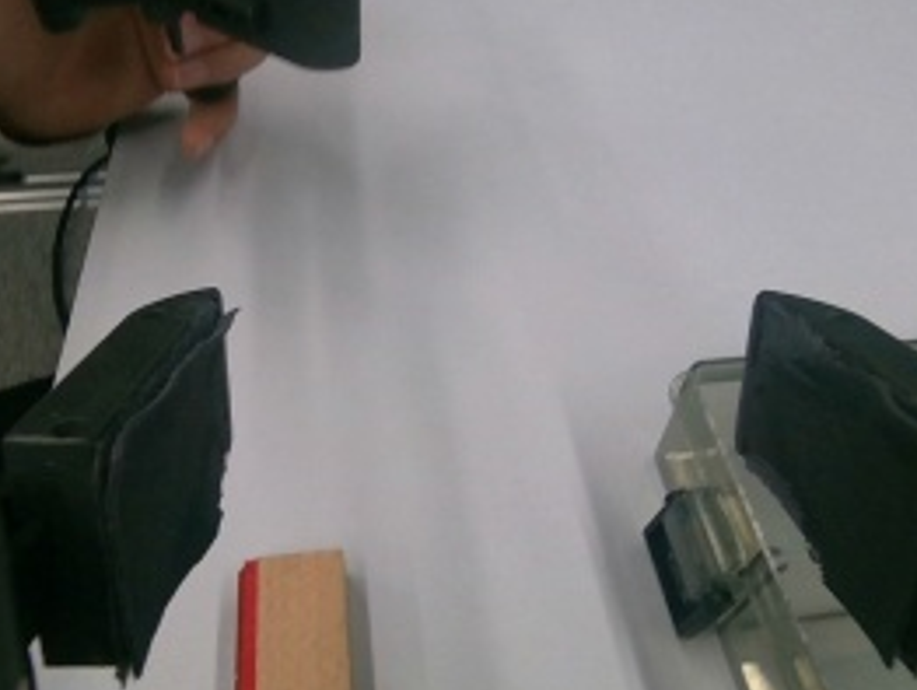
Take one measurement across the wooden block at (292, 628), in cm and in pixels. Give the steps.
Physical span ≈ 2.3 cm
Opposite edges: (239, 628), (344, 628)
Apparent span = 344 − 239 = 105 px
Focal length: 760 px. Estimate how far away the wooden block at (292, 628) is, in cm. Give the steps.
Depth = focal length × physical span ÷ apparent span = 760 × 2.3 ÷ 105 = 16.6 cm
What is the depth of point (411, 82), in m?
0.330
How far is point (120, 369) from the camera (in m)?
0.075
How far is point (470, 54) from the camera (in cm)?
34.6
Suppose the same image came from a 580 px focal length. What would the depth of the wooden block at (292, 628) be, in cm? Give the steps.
Depth = focal length × physical span ÷ apparent span = 580 × 2.3 ÷ 105 = 12.7 cm
